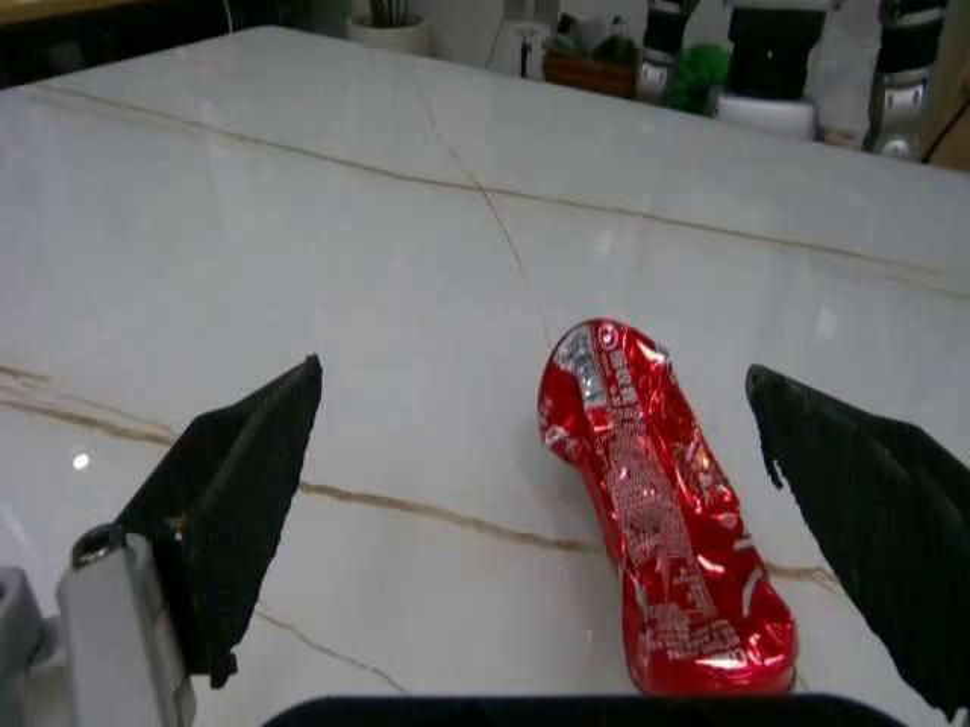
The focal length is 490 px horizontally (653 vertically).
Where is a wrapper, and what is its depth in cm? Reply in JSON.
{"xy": [708, 629], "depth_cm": 14.2}
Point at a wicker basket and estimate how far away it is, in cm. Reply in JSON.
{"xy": [564, 68], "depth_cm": 181.9}
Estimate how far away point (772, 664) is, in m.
0.135
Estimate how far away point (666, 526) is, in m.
0.162
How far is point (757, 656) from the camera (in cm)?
13.7
